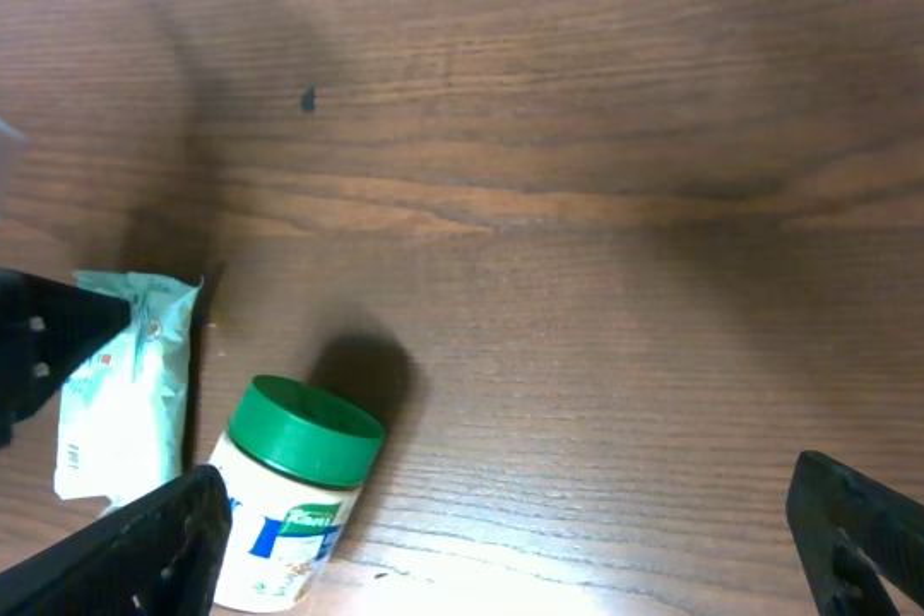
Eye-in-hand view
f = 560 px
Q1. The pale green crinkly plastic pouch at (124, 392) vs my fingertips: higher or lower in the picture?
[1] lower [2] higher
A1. [2] higher

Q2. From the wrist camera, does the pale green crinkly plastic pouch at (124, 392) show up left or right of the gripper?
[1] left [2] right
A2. [1] left

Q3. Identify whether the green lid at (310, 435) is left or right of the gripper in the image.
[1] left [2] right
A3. [1] left

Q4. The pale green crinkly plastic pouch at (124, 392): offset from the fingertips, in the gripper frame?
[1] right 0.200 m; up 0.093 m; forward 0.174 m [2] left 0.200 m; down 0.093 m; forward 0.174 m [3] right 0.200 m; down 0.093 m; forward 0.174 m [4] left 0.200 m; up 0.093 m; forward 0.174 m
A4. [2] left 0.200 m; down 0.093 m; forward 0.174 m

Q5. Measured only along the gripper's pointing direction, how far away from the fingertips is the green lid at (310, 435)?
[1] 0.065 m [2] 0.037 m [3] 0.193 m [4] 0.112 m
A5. [4] 0.112 m

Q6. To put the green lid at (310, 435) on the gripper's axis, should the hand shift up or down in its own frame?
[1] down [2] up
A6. [1] down

